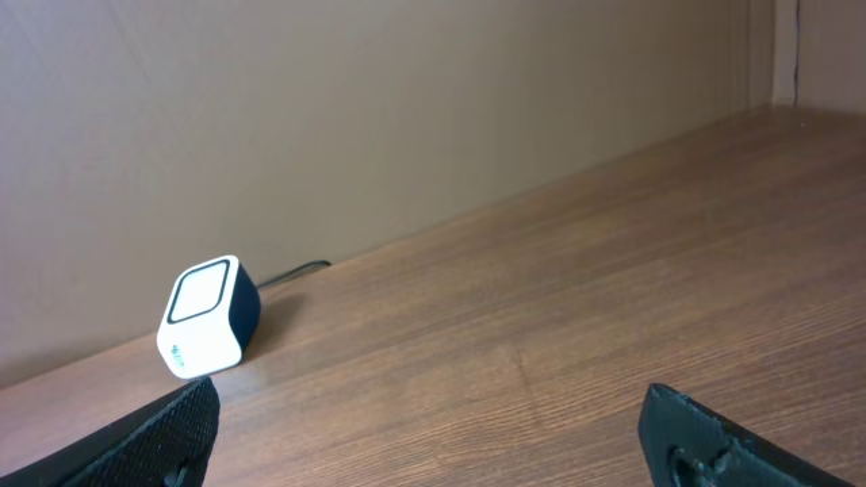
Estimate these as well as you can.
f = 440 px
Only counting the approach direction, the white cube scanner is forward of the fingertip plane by 31.5 cm.
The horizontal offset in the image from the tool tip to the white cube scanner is 23.8 cm left.
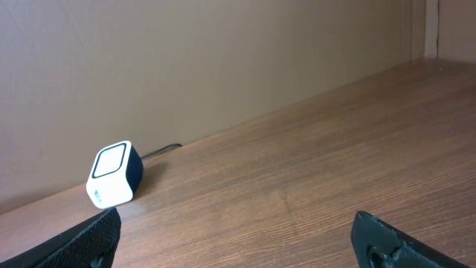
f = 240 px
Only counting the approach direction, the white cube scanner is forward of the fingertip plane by 31.5 cm.
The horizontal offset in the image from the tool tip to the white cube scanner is 23.8 cm left.
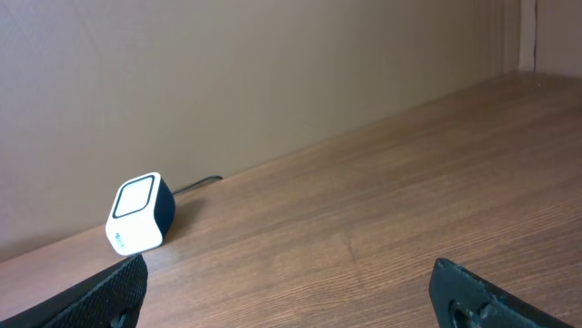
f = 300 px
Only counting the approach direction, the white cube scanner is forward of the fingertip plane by 31.5 cm.
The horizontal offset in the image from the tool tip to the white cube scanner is 23.8 cm left.
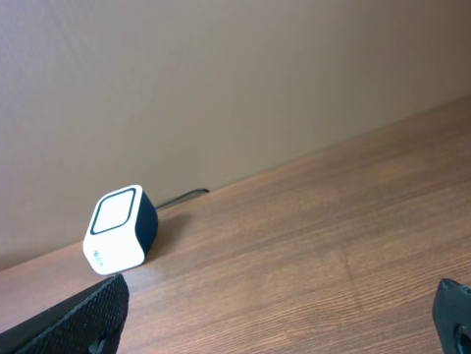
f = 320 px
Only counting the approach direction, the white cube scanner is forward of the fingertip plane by 31.5 cm.
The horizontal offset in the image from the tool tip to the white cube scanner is 23.8 cm left.
